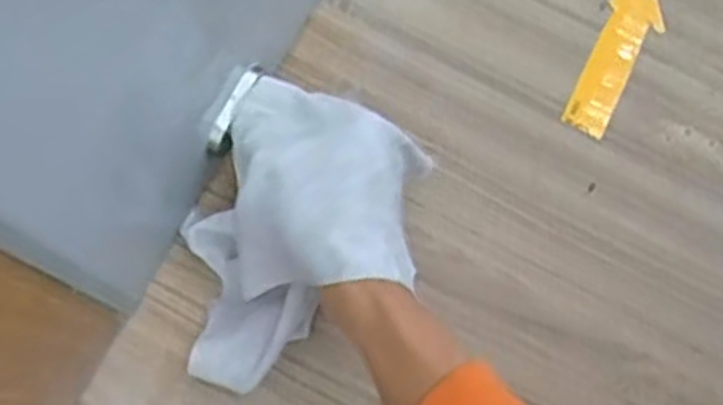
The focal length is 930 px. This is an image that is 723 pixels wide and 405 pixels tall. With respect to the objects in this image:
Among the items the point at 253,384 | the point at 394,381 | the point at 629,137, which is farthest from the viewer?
the point at 629,137

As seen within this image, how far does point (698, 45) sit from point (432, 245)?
0.23 meters

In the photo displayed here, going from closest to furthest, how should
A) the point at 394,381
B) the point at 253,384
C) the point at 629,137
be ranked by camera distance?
the point at 394,381 < the point at 253,384 < the point at 629,137

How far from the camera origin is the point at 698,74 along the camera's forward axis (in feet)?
2.01

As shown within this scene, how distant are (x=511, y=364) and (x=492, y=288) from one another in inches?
1.89

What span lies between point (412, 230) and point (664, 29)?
0.22 meters

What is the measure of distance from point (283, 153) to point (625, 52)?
10.12 inches

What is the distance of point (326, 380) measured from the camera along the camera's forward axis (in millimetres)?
567

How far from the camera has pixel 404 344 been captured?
0.45 metres

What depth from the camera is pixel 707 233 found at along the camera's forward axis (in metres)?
0.59

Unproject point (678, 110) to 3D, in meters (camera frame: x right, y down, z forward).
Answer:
(0.210, -0.061, 0.607)

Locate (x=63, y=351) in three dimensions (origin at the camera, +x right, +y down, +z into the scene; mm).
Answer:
(-160, 80, 504)

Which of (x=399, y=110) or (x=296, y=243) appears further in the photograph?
(x=399, y=110)

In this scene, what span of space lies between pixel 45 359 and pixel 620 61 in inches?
15.73

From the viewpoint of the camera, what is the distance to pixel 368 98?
61.5cm

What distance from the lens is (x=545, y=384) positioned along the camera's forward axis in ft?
1.86

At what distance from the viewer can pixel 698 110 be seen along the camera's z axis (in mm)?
606

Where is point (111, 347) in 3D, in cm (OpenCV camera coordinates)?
(-15.3, 8.9, 57.5)

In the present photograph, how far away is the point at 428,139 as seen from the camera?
0.61 metres

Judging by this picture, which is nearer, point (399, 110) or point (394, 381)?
point (394, 381)

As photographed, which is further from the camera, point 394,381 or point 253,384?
point 253,384

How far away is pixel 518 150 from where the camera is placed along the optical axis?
1.971 feet

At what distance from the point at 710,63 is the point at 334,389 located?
1.079 feet
